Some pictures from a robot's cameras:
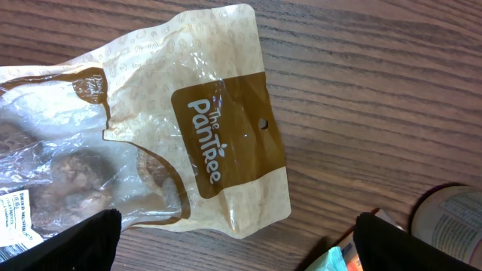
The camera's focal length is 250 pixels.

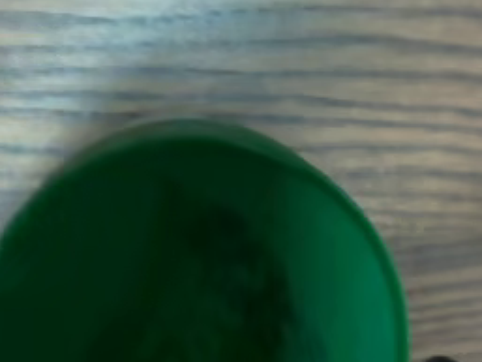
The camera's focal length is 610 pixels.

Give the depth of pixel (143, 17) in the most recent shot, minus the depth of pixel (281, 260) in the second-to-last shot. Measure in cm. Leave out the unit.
-3.6
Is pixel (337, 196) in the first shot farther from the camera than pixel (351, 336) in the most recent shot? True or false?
True
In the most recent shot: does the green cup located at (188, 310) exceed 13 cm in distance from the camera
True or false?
False
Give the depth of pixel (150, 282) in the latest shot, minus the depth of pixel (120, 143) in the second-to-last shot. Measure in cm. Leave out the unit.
-6.7
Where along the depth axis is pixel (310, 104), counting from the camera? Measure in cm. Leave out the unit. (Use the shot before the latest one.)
17.1
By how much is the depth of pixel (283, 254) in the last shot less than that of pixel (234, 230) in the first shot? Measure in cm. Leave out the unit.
8.2
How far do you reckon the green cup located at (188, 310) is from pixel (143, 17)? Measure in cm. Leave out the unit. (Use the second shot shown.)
10.1
